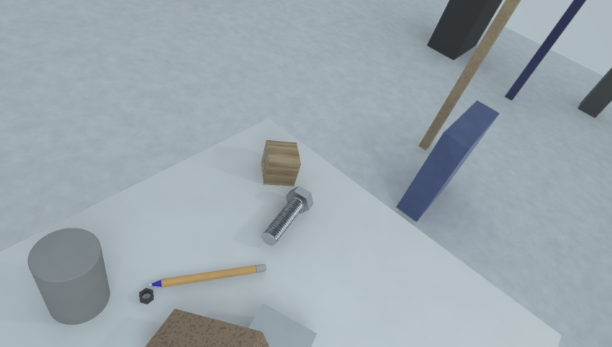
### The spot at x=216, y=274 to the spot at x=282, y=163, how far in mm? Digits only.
167

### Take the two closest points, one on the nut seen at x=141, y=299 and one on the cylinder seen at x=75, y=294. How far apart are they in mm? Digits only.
27

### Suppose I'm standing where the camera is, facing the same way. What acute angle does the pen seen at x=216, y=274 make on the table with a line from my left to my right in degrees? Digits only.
18

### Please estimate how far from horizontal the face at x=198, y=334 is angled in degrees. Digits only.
31

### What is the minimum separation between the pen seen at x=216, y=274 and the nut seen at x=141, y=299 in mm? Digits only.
4

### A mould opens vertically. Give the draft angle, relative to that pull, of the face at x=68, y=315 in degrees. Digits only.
0

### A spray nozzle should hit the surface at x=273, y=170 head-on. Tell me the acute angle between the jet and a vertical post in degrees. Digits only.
90

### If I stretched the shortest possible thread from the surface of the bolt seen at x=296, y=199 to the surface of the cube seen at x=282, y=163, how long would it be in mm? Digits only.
22

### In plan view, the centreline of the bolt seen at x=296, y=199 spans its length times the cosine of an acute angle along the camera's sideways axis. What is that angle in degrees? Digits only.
62

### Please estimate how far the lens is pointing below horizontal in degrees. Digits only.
43

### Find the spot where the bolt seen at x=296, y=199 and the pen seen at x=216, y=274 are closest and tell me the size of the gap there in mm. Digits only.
25

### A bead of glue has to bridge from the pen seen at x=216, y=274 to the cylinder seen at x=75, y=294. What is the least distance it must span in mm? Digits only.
35

